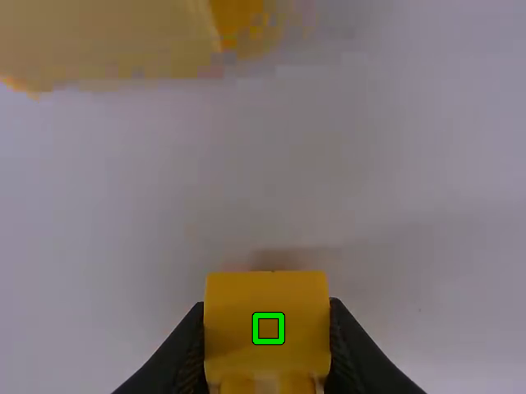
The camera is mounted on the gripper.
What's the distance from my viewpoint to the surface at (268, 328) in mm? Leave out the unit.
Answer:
79
